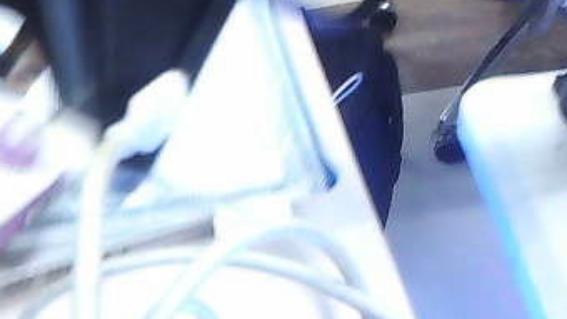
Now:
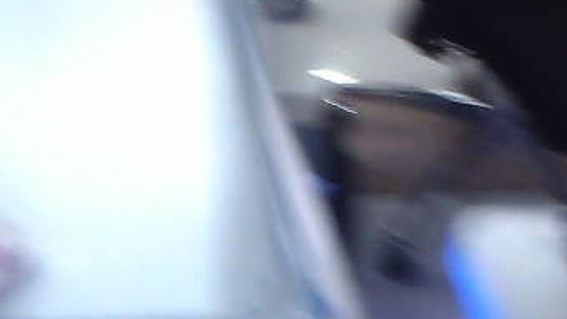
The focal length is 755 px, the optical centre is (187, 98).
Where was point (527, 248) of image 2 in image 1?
[519, 106]
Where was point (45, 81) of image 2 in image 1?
hidden
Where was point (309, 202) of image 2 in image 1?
[320, 93]
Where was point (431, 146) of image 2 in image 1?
[481, 32]
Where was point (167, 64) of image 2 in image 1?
out of view
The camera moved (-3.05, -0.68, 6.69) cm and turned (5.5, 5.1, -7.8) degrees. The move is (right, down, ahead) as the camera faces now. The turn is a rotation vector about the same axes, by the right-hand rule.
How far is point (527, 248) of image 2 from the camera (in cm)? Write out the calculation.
Match in image 1: (519, 106)
Lens distortion: small
With the camera's turn undone = (519, 106) rotated by (-5.5, -5.1, 7.8) degrees = (435, 217)
Disparity in x = 435 - 527 = -92 px
Pixels from centre = 435 - 187 = 248 px
Depth = (focal length * move right - pixels from centre * move ahead) / disparity = (755 * (-3.05) - 248 * 6.69) / (-92) = (-2302.75 - 1659.12) / (-92) = -3961.87 / (-92) = 43.1 cm
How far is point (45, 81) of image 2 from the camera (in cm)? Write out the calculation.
Match in image 1: hidden, so can't triangulate
Depth by eye ≈ 47.0 cm
